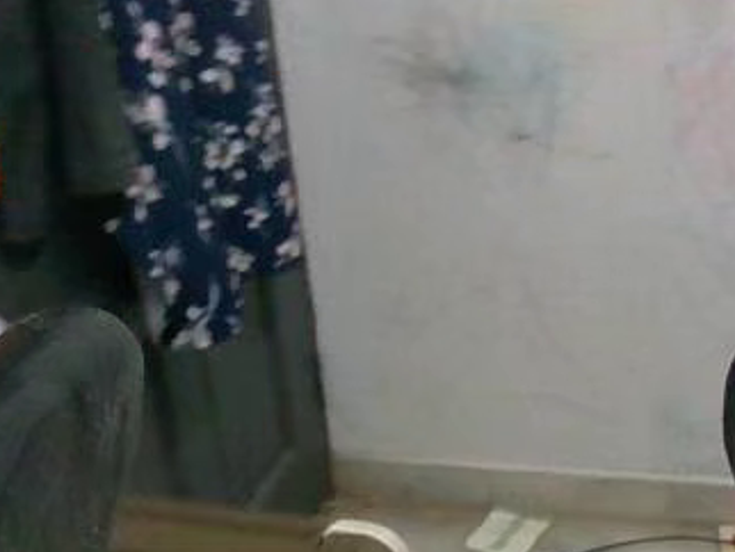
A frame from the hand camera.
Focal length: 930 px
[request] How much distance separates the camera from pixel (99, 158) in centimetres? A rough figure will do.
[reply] 82cm
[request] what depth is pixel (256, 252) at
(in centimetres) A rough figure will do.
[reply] 111cm
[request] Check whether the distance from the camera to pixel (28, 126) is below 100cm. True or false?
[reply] True
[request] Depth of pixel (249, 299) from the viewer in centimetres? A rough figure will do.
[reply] 123cm
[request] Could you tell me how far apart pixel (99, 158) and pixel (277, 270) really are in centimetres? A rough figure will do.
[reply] 35cm
